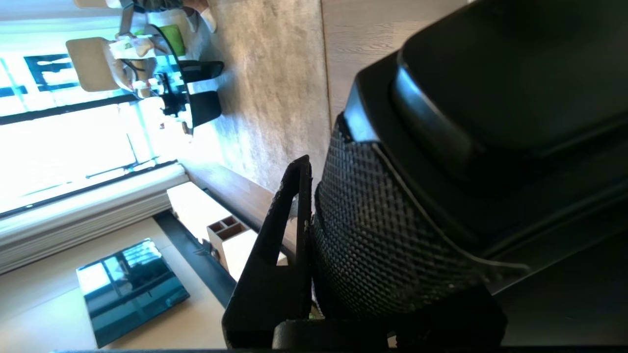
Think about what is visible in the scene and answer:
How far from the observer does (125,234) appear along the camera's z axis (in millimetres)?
3753

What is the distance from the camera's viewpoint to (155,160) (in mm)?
4190

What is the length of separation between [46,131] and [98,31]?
3.960 feet

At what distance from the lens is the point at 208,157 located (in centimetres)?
349.0

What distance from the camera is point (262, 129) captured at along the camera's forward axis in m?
2.404

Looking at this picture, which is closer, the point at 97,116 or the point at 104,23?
the point at 104,23

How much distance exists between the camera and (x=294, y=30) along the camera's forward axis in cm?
180.1

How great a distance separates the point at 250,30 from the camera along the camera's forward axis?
2.110 meters

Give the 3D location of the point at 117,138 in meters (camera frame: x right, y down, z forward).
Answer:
(-2.374, -0.488, 3.817)

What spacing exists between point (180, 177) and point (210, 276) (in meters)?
1.580

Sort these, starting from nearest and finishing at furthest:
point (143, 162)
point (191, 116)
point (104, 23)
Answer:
point (191, 116)
point (104, 23)
point (143, 162)

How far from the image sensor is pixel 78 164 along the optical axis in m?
3.638

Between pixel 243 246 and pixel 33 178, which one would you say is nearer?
pixel 243 246

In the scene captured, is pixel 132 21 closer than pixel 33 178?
Yes

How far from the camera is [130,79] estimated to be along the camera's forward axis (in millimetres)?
2636

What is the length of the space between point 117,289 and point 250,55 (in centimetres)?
249.8

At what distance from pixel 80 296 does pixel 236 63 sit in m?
2.657

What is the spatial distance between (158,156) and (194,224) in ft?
4.061

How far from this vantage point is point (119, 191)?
3780mm

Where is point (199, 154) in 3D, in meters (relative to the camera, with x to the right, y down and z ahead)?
(-1.325, -0.287, 3.671)

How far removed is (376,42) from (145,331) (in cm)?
287.6

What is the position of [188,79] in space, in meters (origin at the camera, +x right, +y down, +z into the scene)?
(-0.973, -0.781, 2.460)

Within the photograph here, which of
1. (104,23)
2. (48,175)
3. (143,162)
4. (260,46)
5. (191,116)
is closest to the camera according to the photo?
(260,46)
